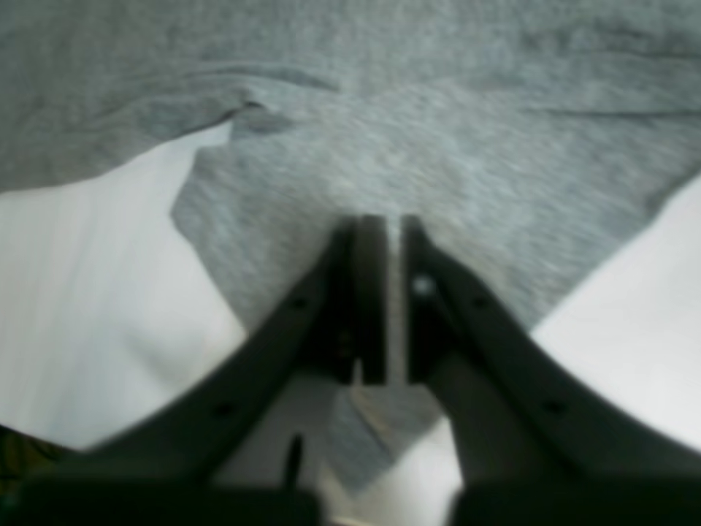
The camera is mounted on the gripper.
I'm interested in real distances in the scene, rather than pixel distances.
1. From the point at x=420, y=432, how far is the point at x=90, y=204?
About 22.4 cm
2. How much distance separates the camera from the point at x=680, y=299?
About 12.7 cm
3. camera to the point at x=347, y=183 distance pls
About 18.1 cm
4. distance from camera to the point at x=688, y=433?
About 12.1 cm
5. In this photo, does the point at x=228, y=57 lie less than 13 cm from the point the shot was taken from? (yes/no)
No
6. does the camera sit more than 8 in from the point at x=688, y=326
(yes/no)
No
